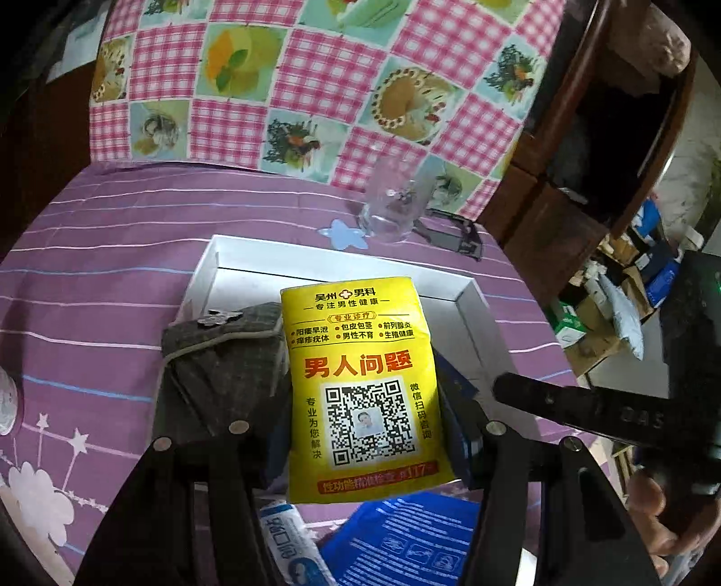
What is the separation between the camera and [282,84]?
26.8 centimetres

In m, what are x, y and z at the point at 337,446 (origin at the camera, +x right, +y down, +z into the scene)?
(-0.011, 0.052, 0.090)

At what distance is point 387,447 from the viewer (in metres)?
0.091

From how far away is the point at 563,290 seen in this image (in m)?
0.907

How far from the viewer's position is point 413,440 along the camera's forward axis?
0.093 m

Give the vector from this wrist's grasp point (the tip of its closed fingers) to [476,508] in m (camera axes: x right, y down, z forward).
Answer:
(0.072, 0.099, 0.001)

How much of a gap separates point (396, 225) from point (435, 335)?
0.150 metres

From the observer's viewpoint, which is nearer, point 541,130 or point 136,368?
point 136,368

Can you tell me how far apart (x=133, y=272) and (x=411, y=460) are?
0.282 metres

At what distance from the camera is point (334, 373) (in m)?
0.103

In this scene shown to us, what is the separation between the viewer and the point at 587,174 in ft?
1.320

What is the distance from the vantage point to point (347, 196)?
0.409m

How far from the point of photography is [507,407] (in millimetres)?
209

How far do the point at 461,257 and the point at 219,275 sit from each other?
0.325 meters

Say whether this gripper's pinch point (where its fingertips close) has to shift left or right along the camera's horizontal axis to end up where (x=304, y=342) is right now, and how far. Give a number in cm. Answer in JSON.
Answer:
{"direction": "left", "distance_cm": 2.5}

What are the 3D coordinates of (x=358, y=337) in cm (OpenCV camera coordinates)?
(-0.3, 1.4, 11.3)

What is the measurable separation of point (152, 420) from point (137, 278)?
16.3cm

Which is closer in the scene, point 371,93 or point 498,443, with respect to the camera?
point 498,443

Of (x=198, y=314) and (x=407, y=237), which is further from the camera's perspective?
(x=407, y=237)

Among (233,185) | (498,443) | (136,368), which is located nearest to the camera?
(498,443)

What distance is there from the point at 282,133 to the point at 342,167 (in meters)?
0.112

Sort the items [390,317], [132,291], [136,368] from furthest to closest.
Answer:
[132,291] > [136,368] > [390,317]

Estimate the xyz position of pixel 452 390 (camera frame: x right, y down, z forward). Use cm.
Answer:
(3.3, 3.4, 10.0)

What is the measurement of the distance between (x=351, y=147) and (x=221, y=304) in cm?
30.2

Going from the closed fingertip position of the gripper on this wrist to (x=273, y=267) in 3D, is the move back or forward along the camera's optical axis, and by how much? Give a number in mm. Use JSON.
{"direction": "forward", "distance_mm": 113}

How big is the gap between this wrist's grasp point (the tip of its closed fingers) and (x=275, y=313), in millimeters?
75

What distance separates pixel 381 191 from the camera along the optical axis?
0.306 metres
